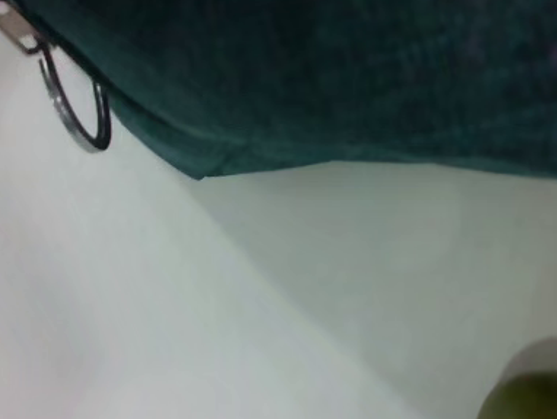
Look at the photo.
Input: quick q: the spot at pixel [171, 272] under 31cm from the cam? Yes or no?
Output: yes
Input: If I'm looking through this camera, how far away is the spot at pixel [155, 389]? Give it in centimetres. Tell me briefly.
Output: Roughly 23.8cm.
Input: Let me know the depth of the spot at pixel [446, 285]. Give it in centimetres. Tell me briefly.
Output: Depth: 22.7cm.
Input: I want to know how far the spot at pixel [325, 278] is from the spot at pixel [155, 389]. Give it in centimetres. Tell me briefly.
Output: Straight line: 5.4cm.
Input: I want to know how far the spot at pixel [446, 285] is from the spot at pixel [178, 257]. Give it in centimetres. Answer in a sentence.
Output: They're about 7.3cm apart.
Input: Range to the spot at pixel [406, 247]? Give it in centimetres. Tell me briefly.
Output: Close to 23.1cm.
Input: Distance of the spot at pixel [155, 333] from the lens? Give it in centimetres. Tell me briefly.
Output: Looks like 24.1cm.
